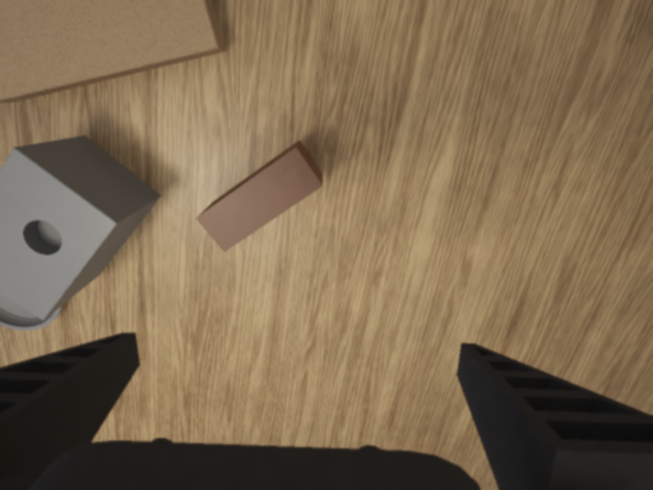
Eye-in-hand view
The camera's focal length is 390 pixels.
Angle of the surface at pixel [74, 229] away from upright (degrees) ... 90
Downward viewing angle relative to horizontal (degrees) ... 69
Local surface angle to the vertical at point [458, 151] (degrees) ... 90
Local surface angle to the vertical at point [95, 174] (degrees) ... 0
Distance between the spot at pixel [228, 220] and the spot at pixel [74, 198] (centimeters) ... 8
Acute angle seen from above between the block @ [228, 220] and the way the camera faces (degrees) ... 57
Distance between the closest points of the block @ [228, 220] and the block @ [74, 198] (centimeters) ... 4
